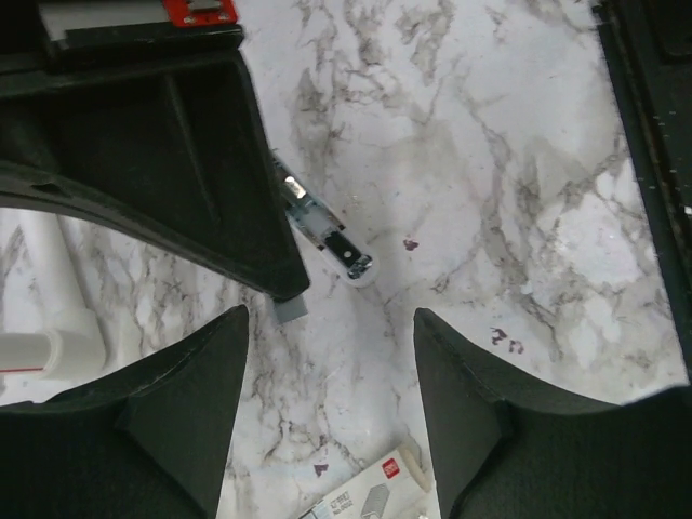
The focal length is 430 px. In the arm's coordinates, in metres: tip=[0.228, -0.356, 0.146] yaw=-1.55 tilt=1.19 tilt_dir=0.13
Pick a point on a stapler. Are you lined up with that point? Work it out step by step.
Stapler: at (330, 239)
Where the gripper would land if lowered vertically: (394, 352)
Gap right in the picture ~ -0.037 m
Gap up in the picture ~ 0.072 m
Picture right, in the arm's axes = (cos(yaw), sin(yaw)) = (cos(-1.55), sin(-1.55)) = (0.021, -1.000)
Picture up, in the arm's axes = (-sin(yaw), cos(yaw)) = (1.000, 0.021)
Move = gap right * picture right + gap up * picture up = -0.037 * (0.021, -1.000) + 0.072 * (1.000, 0.021) = (0.071, 0.039) m
New position = tip + move = (0.228, -0.356) + (0.071, 0.039) = (0.299, -0.317) m
Length of the move = sqrt(0.071**2 + 0.039**2) = 0.081 m
Lined up (within 0.02 m)? 0.081 >= 0.02, so no
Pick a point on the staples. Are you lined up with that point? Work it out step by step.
Staples: at (291, 311)
Where the gripper would land if lowered vertically: (394, 352)
Gap right in the picture ~ -0.016 m
Gap up in the picture ~ 0.003 m
Picture right, in the arm's axes = (cos(yaw), sin(yaw)) = (cos(-1.55), sin(-1.55)) = (0.021, -1.000)
Picture up, in the arm's axes = (-sin(yaw), cos(yaw)) = (1.000, 0.021)
Move = gap right * picture right + gap up * picture up = -0.016 * (0.021, -1.000) + 0.003 * (1.000, 0.021) = (0.003, 0.016) m
New position = tip + move = (0.228, -0.356) + (0.003, 0.016) = (0.231, -0.340) m
Length of the move = sqrt(0.003**2 + 0.016**2) = 0.016 m
Lined up (within 0.02 m)? 0.016 < 0.02, so yes
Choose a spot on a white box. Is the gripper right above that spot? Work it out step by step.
White box: at (372, 497)
Where the gripper would land if lowered vertically: (394, 352)
Gap right in the picture ~ -0.012 m
Gap up in the picture ~ -0.080 m
Picture right, in the arm's axes = (cos(yaw), sin(yaw)) = (cos(-1.55), sin(-1.55)) = (0.021, -1.000)
Picture up, in the arm's axes = (-sin(yaw), cos(yaw)) = (1.000, 0.021)
Move = gap right * picture right + gap up * picture up = -0.012 * (0.021, -1.000) + (-0.080) * (1.000, 0.021) = (-0.080, 0.010) m
New position = tip + move = (0.228, -0.356) + (-0.080, 0.010) = (0.148, -0.346) m
Length of the move = sqrt((-0.080)**2 + 0.010**2) = 0.081 m
Lined up (within 0.02 m)? 0.081 >= 0.02, so no
